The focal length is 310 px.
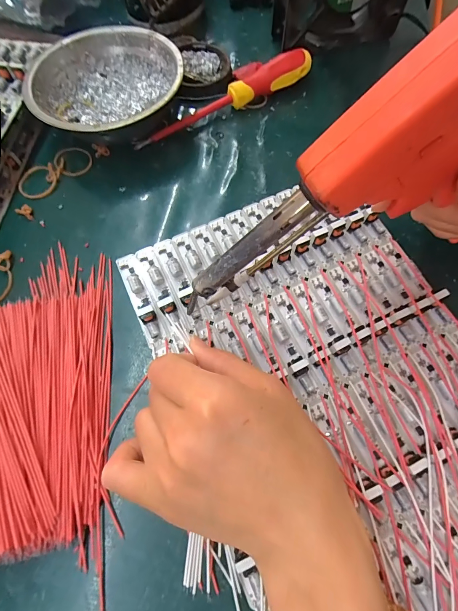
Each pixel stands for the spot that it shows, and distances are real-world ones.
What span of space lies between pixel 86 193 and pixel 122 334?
13.0cm

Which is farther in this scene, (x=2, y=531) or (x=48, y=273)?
(x=48, y=273)

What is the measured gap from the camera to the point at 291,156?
10.62 inches

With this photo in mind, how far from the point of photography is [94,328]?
0.697 feet

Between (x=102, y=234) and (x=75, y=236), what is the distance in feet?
0.07

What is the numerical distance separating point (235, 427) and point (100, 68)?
34.4 centimetres

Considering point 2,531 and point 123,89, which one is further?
point 123,89

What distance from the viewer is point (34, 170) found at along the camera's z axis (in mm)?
261

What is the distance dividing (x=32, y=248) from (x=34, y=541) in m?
0.19

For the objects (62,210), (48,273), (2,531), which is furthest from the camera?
(62,210)

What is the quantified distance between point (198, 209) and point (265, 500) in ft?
0.67

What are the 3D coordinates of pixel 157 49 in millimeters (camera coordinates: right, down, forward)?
(-64, -228, 279)

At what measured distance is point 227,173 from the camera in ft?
0.86

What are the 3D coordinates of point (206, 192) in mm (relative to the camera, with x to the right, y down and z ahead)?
(-19, -92, 256)

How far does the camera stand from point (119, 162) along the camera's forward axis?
27.0 cm

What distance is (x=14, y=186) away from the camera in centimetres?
26.2

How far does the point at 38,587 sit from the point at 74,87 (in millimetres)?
375

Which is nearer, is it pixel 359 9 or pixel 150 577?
pixel 150 577

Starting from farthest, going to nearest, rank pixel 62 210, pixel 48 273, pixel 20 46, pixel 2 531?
pixel 20 46
pixel 62 210
pixel 48 273
pixel 2 531

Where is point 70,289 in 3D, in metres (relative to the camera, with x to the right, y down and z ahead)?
(-0.115, -0.012, 0.225)

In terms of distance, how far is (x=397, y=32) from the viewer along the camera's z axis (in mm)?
309

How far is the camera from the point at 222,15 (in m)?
0.34

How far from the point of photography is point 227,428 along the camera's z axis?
4.86 inches
